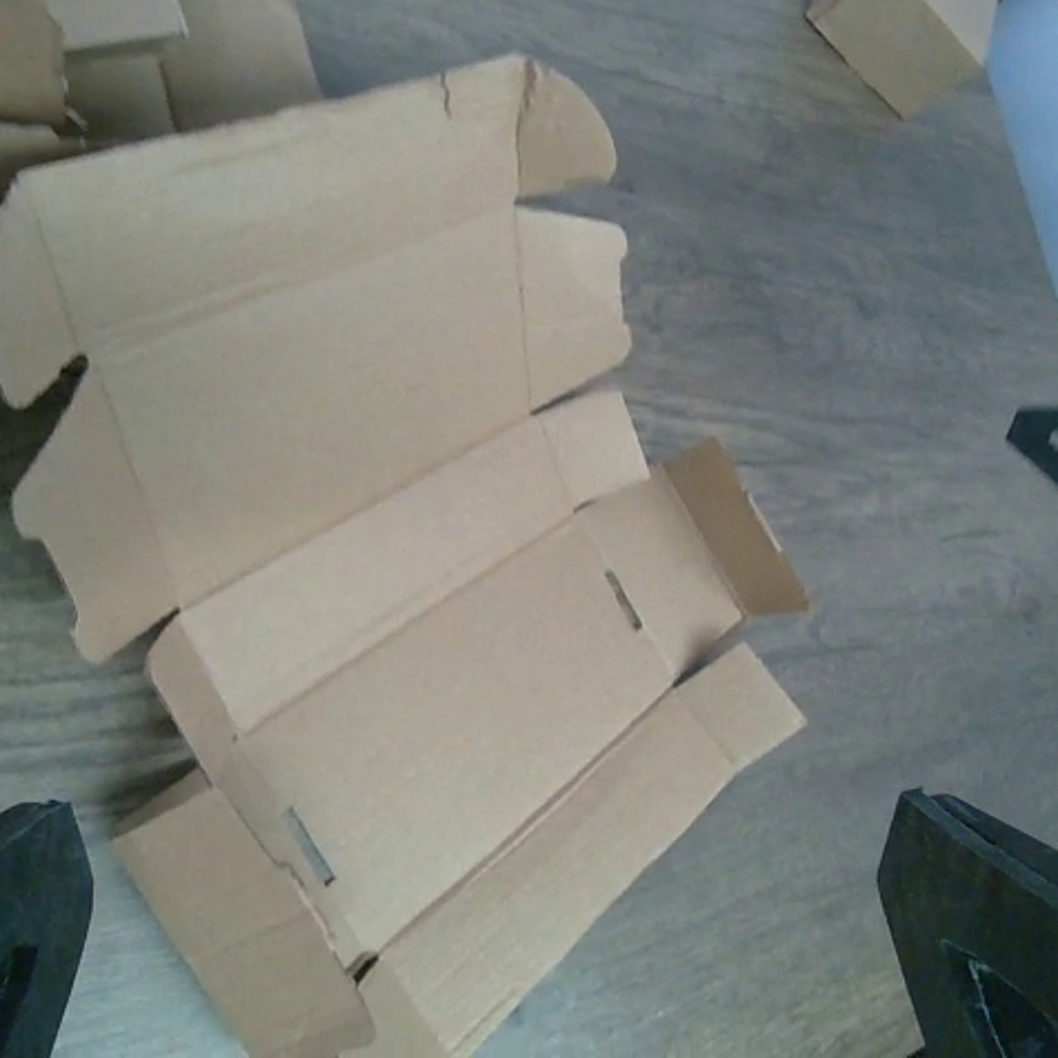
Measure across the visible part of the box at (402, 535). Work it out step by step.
True span ≈ 30.6 cm
Edge pixels: (272, 116), (540, 977)
Apparent span = √((540 - 272)² + (977 - 116)²) = 902 px
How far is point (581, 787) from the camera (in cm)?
36.2
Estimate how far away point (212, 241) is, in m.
0.248
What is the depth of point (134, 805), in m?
0.281
